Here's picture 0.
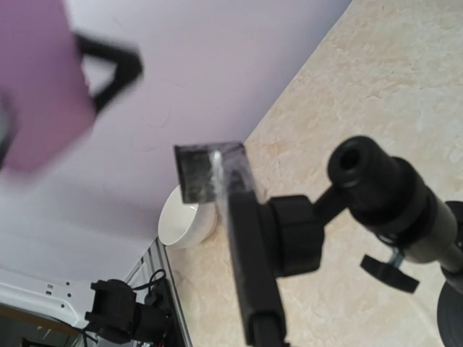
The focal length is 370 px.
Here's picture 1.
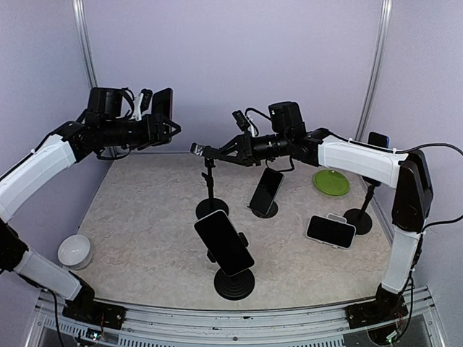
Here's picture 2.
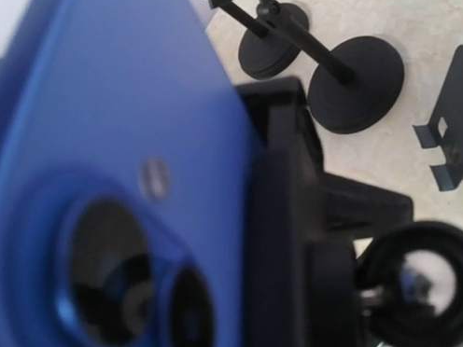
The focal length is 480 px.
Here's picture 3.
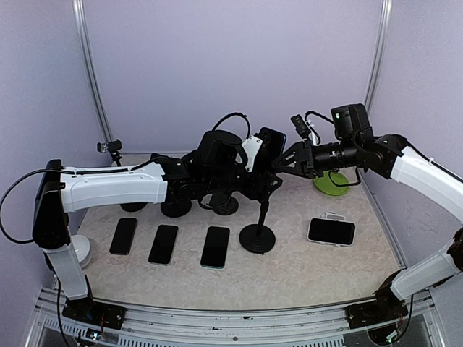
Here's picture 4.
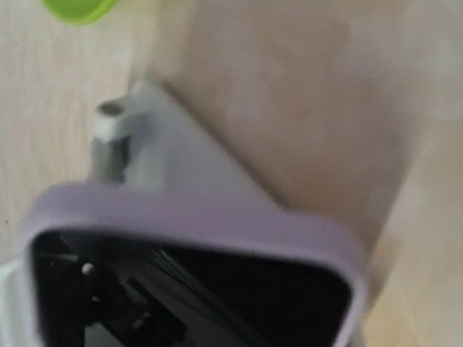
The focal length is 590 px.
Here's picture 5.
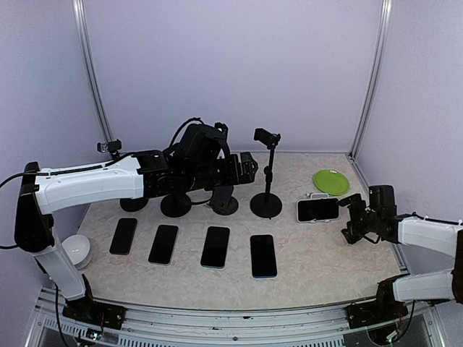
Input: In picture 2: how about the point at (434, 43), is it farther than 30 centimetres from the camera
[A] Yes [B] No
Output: A
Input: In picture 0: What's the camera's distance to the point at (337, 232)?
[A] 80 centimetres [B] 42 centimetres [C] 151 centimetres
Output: B
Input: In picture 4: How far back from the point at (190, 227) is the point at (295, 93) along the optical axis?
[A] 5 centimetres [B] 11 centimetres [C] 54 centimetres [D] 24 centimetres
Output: A
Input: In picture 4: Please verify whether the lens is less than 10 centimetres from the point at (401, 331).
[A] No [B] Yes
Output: A
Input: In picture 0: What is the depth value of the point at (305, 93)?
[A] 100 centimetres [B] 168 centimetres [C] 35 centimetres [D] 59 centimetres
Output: D
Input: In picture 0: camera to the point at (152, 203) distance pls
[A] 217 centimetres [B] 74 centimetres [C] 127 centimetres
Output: B
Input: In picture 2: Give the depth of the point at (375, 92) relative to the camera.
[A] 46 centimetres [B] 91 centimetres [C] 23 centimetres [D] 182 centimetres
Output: A
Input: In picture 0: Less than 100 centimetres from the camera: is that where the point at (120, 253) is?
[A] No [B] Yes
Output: B
